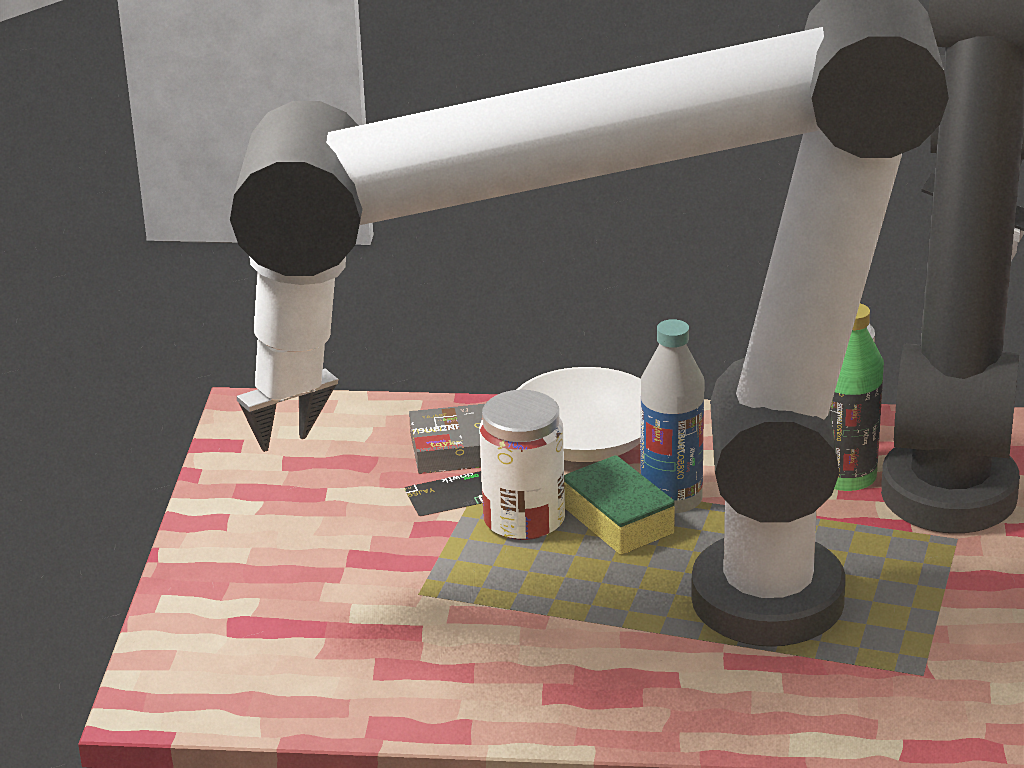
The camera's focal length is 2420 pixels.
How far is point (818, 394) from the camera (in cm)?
206.1
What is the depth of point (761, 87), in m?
1.914
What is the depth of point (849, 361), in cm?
230.4
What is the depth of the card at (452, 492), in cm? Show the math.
Real size ≈ 7.2 cm
Edge pixels: (411, 501), (481, 487)
Apparent size = sqrt((481 - 411)^2 + (501 - 487)^2) = 71 px
Depth = focal length * real size / apparent size = 2420 * 7.2 / 71 = 245.4 cm
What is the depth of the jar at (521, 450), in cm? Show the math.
Real size ≈ 14.2 cm
Edge pixels: (520, 390), (523, 539)
Apparent size = sqrt((523 - 520)^2 + (539 - 390)^2) = 149 px
Depth = focal length * real size / apparent size = 2420 * 14.2 / 149 = 230.6 cm
